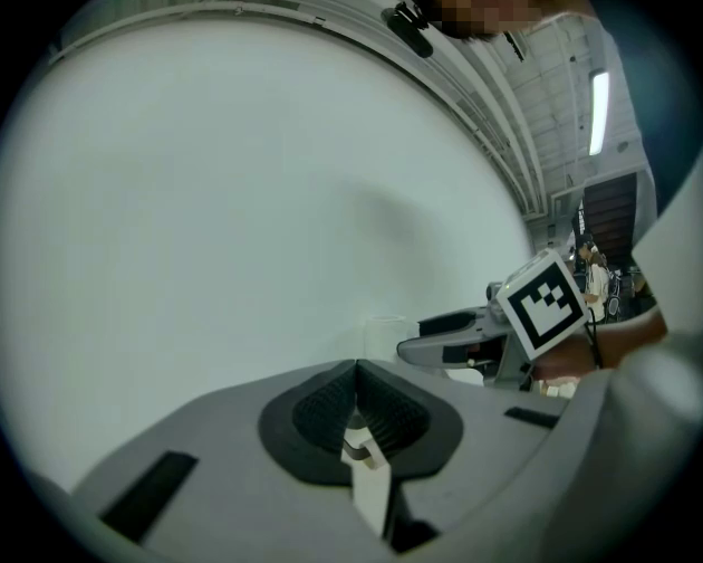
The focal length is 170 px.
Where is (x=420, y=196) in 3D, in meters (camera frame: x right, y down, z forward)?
(0.181, -0.226, 0.399)

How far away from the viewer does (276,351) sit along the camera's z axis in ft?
0.659

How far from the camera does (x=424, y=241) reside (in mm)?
379

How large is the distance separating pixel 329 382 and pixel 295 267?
0.177m

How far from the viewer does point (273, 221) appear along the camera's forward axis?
0.713 ft

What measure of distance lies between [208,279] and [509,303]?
307 mm

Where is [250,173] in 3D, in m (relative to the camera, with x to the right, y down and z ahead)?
(-0.150, -0.160, 0.203)

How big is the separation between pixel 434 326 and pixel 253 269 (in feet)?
0.856

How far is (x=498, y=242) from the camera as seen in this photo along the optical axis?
73.9 cm

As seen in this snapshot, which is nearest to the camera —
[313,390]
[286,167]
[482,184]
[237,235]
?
[313,390]

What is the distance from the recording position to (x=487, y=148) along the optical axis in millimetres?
1052

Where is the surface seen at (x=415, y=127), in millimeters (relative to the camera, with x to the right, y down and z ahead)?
(241, -579, 478)

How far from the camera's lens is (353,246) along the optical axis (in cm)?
27.7

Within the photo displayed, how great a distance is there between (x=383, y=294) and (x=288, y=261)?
0.169m

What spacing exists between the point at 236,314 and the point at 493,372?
295 millimetres

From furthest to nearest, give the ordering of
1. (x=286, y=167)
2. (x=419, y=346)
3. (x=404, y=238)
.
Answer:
(x=404, y=238) > (x=286, y=167) > (x=419, y=346)

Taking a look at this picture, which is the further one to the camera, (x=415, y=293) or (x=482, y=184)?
(x=482, y=184)

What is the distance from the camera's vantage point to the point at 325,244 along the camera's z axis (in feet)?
0.828

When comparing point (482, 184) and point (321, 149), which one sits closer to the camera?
point (321, 149)

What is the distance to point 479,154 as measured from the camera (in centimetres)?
94.2

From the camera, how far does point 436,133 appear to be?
575 millimetres

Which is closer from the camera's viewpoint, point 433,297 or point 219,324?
point 219,324

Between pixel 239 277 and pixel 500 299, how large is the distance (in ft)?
0.892
